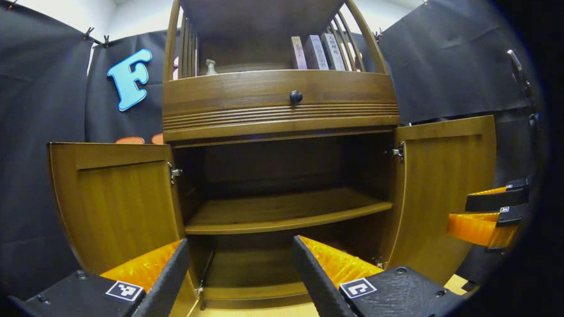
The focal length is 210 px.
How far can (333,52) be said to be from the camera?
0.634 meters

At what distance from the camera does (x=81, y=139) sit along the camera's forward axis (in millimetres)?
566

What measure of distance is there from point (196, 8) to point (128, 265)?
775 mm

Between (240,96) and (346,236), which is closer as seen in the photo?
(240,96)

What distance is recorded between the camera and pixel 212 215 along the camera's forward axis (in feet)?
1.598

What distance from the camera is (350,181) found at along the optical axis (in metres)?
0.738

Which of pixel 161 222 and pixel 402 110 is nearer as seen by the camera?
pixel 161 222

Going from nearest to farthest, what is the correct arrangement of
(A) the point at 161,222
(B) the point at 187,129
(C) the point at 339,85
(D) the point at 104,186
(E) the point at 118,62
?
(D) the point at 104,186 < (A) the point at 161,222 < (B) the point at 187,129 < (C) the point at 339,85 < (E) the point at 118,62

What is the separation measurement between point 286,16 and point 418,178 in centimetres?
72.9

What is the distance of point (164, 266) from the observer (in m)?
0.091

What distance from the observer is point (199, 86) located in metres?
0.366

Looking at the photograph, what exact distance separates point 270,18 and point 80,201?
0.817 metres

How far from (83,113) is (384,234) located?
1.277 m

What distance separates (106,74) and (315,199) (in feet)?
3.780

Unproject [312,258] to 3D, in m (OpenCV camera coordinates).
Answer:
(0.022, 0.072, 0.115)

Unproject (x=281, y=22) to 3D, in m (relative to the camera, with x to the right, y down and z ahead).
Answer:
(0.029, -0.590, 0.622)

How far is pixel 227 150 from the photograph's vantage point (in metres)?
0.714

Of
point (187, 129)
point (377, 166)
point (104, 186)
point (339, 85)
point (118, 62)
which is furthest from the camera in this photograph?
point (118, 62)

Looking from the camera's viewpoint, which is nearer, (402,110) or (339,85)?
(339,85)

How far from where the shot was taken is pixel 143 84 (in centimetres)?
72.2

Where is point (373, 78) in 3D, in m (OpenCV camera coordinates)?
(0.233, -0.215, 0.430)

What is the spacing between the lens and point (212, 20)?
55.0cm

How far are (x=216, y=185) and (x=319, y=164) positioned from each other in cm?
40.0
